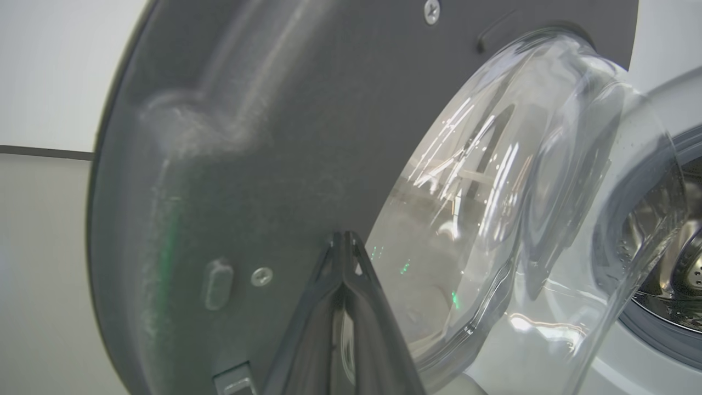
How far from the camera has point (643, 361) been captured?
345 mm

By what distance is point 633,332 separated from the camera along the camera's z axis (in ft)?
1.157

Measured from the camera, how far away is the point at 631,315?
354 millimetres
